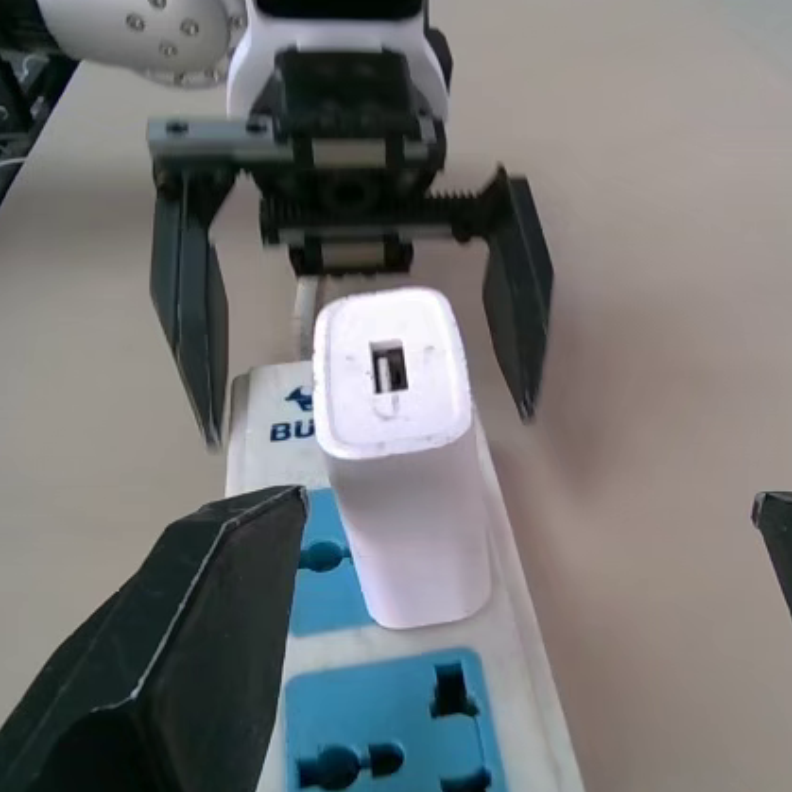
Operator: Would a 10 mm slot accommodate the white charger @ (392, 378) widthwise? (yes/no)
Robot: no
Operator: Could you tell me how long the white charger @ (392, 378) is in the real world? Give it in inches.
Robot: about 2.4 in
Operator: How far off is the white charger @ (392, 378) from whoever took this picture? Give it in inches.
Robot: about 5.1 in
